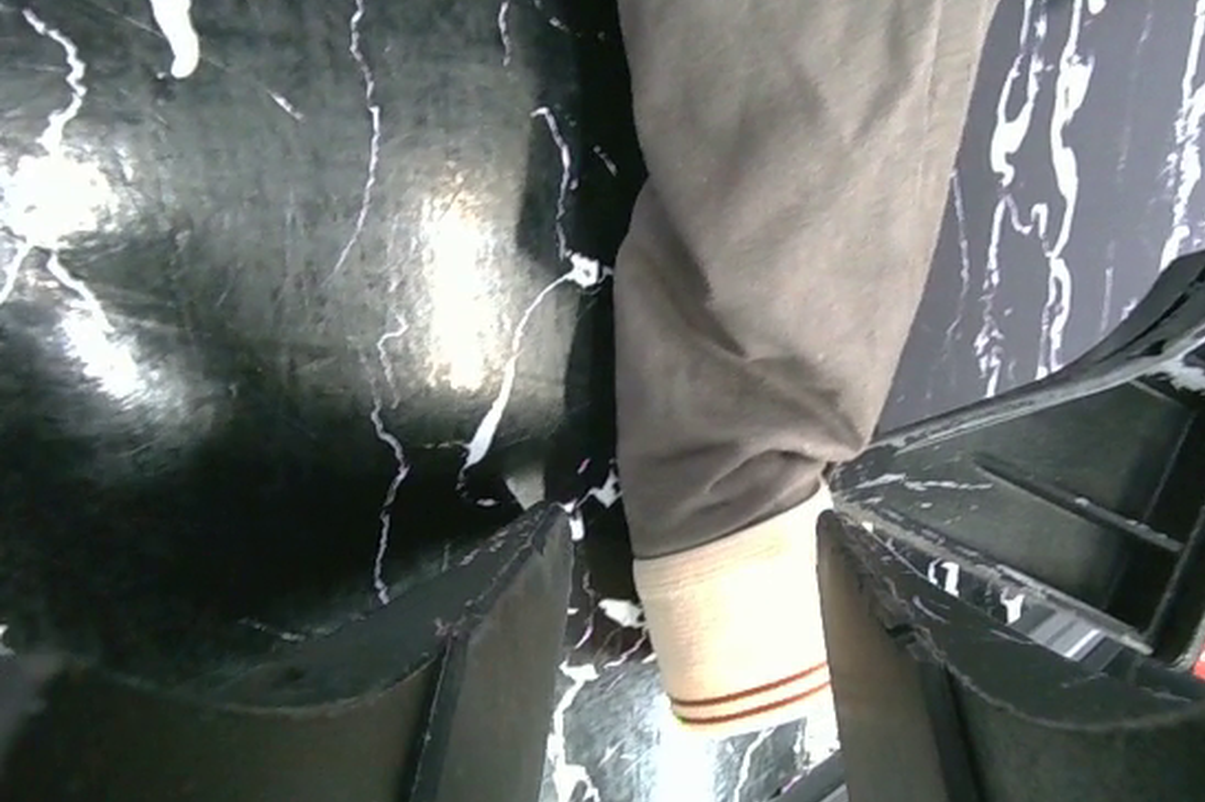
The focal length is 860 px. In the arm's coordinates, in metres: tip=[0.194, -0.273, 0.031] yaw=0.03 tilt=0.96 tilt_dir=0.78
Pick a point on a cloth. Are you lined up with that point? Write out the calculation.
Cloth: pixel (803, 25)
Going straight down, the gripper lands at: (659, 519)
Error right in the image: about 0.016 m
Error up in the image: about 0.084 m
Image right, in the arm's axes = (cos(yaw), sin(yaw)) = (cos(0.03), sin(0.03)) = (1.000, 0.030)
Image up, in the arm's axes = (-sin(yaw), cos(yaw)) = (-0.030, 1.000)
Move = error right * image right + error up * image up = 0.016 * (1.000, 0.030) + 0.084 * (-0.030, 1.000) = (0.013, 0.084) m
Goal = tip + move = (0.194, -0.273) + (0.013, 0.084) = (0.207, -0.189) m
Distance to move = sqrt(0.013^2 + 0.084^2) = 0.085 m
Lined up (within 0.02 m)? 0.085 >= 0.02, so no
